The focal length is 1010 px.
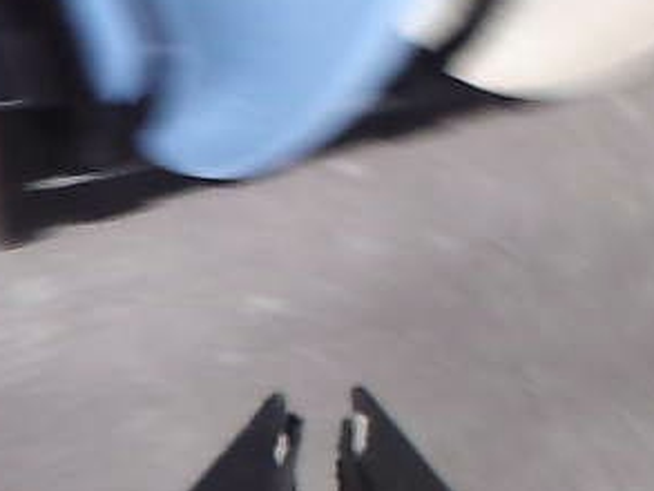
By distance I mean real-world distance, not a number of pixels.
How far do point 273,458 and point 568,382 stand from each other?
10.56 inches

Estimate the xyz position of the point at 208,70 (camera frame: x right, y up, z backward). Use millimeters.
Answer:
(-41, 61, -348)

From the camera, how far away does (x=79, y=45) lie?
1.168ft

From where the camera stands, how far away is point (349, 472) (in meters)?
0.109

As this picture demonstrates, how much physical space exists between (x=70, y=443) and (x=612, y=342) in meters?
0.192

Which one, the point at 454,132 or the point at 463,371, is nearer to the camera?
the point at 463,371

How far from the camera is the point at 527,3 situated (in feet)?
1.236

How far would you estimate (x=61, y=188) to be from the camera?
13.23 inches

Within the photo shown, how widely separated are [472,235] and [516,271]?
2.1cm

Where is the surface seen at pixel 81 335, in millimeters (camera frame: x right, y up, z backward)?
(-81, -30, -335)

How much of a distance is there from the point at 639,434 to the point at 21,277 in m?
0.217

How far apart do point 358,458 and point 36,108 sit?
27.4cm

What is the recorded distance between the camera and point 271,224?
1.209 feet

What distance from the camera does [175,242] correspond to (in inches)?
14.09

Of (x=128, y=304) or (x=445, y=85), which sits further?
(x=445, y=85)

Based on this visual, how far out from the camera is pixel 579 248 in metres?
0.389

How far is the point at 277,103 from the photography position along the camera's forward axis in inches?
12.17

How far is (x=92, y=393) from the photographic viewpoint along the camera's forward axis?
12.84 inches

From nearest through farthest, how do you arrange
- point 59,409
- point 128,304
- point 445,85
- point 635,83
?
point 59,409 → point 128,304 → point 445,85 → point 635,83

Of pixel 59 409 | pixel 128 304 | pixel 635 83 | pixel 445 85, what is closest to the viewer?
pixel 59 409

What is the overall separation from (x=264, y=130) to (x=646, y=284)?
169mm

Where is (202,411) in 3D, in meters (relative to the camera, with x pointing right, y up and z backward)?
(-0.040, -0.053, -0.330)
